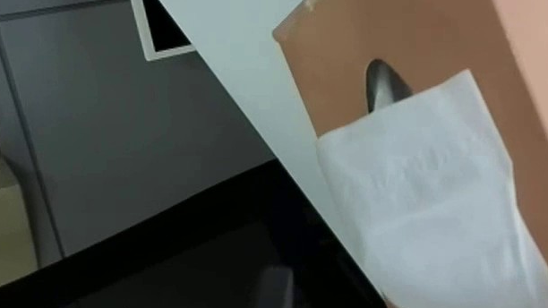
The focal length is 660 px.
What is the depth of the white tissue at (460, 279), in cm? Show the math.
True size ≈ 4.2 cm
Edges: (395, 305), (538, 249)
Size in the image = √((538 - 395)² + (305 - 249)²) = 154 px
Depth = focal length × true size / size in the image = 660 × 4.2 / 154 = 18.0 cm
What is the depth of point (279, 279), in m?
0.148
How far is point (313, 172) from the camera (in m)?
0.523
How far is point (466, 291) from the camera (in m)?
0.177
